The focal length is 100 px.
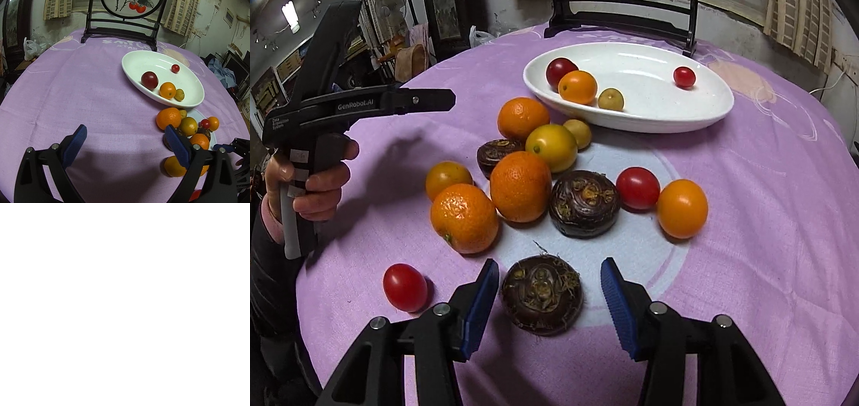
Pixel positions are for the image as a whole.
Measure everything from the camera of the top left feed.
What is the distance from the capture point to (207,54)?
103.4 centimetres

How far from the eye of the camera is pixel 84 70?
239 mm

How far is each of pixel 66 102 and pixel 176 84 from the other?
0.935 ft

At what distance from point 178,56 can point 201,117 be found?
1.223 ft

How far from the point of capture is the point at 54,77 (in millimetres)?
199

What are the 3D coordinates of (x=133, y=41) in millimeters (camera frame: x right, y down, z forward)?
(44, -300, 459)

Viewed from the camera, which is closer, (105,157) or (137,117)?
(105,157)

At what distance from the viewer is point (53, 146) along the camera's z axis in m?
0.066

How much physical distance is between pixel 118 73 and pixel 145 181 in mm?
242

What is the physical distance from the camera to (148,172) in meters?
0.124

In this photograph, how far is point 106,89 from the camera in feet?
0.703

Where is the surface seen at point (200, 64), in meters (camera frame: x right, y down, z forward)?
(0.473, -0.226, 0.485)

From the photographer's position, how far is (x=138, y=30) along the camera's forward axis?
90.7 cm

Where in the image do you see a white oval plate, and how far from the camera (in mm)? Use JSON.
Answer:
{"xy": [134, 61], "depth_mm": 296}

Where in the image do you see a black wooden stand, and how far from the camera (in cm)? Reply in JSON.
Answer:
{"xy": [120, 33], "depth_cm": 43.0}

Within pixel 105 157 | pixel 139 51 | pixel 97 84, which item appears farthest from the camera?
pixel 139 51

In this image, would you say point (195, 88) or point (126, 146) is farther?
point (195, 88)

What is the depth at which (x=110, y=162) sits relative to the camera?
12.5 cm

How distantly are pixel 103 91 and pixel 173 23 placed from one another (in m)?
0.972
